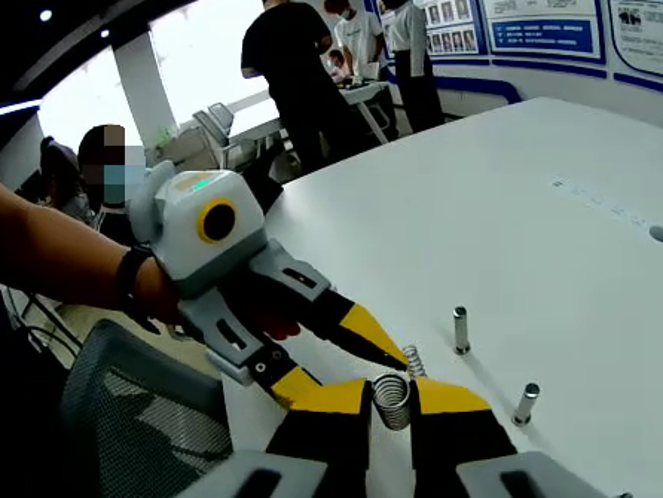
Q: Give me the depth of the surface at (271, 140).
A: 204.9 centimeters.
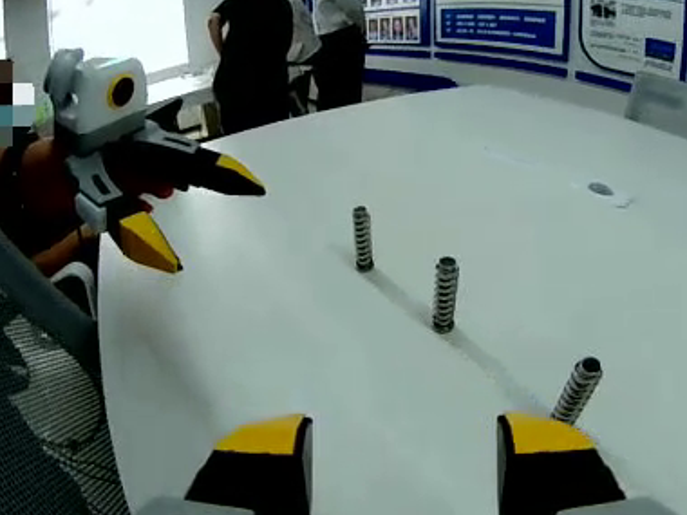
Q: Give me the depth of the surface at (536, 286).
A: 29.0 centimeters.
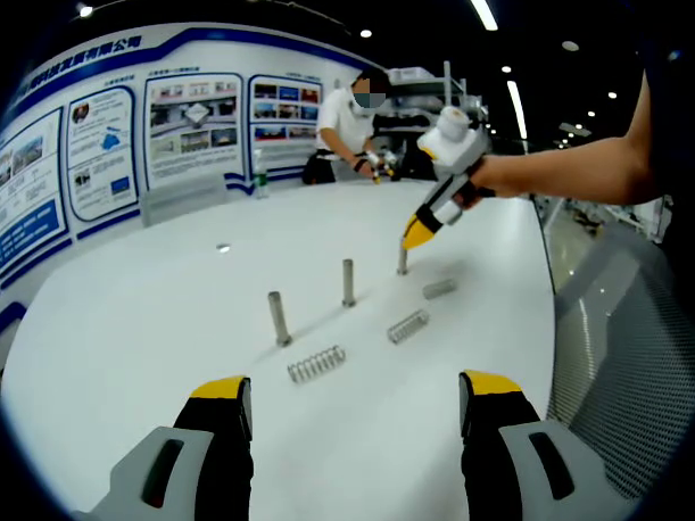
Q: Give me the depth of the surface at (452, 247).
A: 46.5 centimeters.
